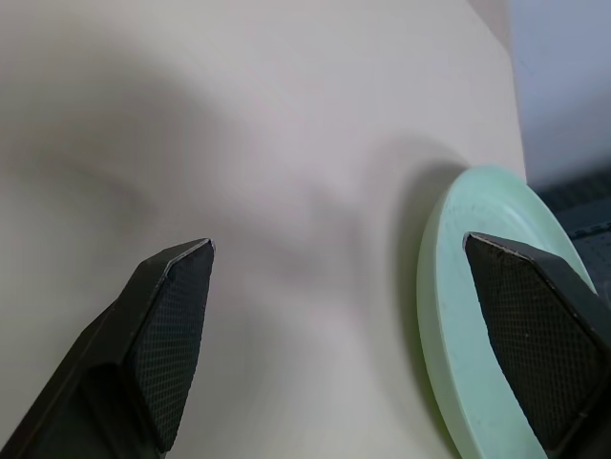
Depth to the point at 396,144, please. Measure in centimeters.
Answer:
around 22.3 cm
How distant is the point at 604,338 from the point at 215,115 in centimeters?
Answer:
around 13.3 cm
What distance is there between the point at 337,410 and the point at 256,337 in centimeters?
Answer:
around 4.5 cm
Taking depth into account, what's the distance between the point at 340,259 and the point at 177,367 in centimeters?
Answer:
around 10.1 cm
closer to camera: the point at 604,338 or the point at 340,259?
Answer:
the point at 604,338
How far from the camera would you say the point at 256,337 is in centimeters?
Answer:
around 12.6 cm
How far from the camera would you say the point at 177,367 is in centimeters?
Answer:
around 7.4 cm
